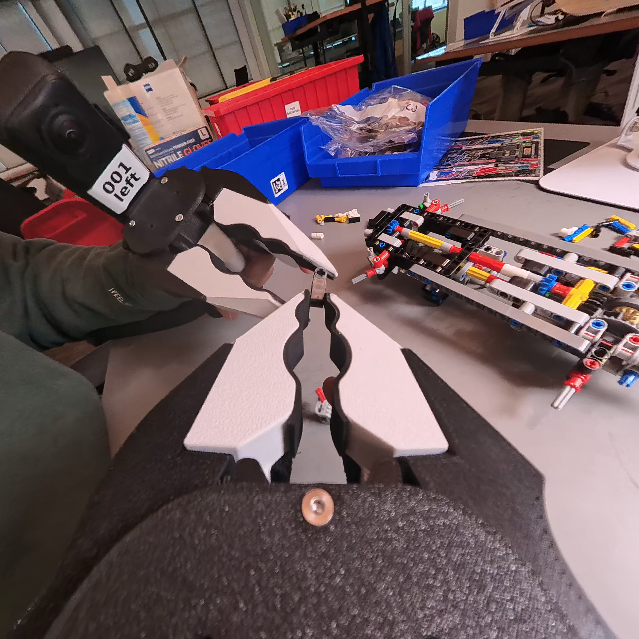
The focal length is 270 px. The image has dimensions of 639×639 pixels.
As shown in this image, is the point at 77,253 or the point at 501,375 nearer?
the point at 501,375

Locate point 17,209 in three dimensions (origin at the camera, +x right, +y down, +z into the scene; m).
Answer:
(-0.962, -0.351, 0.854)

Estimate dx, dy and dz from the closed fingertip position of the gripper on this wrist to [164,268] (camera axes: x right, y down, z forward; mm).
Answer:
(-104, -20, 27)

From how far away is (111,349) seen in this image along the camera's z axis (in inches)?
12.64

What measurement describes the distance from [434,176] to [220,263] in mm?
398

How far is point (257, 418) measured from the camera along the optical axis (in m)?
0.070

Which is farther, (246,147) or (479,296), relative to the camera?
(246,147)

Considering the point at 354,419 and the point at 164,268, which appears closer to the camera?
the point at 354,419

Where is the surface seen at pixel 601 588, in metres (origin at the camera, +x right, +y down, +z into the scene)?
(0.120, 0.114, 0.114)

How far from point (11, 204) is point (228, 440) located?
129.7 centimetres

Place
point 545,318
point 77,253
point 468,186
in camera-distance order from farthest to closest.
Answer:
point 468,186 > point 77,253 > point 545,318

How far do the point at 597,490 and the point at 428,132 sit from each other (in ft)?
1.344

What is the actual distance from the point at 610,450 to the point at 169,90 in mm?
1333

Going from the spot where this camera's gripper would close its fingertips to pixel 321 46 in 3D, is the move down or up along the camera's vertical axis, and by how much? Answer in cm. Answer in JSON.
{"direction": "up", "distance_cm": 318.0}

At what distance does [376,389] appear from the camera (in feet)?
0.258

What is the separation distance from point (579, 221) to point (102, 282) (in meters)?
0.493

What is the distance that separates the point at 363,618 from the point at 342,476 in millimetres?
142

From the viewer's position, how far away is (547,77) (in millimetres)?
1864

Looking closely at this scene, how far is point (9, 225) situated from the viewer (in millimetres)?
799

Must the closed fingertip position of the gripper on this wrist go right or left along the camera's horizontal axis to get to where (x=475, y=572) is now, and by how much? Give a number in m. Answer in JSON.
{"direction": "right", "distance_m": 0.024}

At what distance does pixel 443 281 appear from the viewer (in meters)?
0.200

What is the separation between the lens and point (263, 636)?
3.7 centimetres

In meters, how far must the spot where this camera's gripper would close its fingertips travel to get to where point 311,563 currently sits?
0.122

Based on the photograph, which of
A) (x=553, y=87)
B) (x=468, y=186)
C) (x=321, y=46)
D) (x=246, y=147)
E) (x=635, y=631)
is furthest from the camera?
(x=321, y=46)

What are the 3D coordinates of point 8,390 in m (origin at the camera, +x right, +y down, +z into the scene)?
(-0.223, 0.051, 0.192)

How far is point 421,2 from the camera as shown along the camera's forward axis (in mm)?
4271

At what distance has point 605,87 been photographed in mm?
1567
